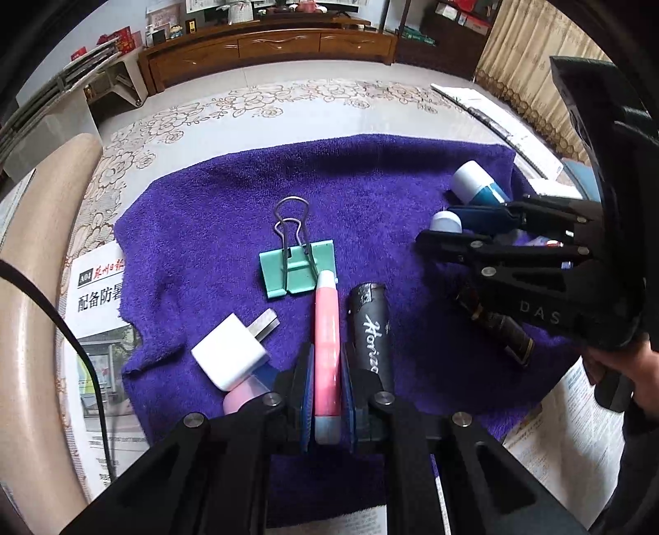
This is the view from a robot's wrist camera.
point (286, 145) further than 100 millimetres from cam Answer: yes
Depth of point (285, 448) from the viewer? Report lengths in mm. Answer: The depth of point (285, 448) is 66 millimetres.
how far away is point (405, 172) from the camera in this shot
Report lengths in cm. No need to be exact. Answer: From the lens, point (405, 172) is about 19 centimetres away.
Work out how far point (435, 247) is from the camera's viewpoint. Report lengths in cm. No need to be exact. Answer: Point (435, 247) is at a depth of 15 centimetres.
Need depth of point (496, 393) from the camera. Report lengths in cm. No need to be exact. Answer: In camera coordinates, point (496, 393) has a depth of 13 centimetres.
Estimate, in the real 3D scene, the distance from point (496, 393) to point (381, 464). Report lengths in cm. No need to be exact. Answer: A straight line from point (496, 393) to point (381, 464) would be 9 centimetres long.
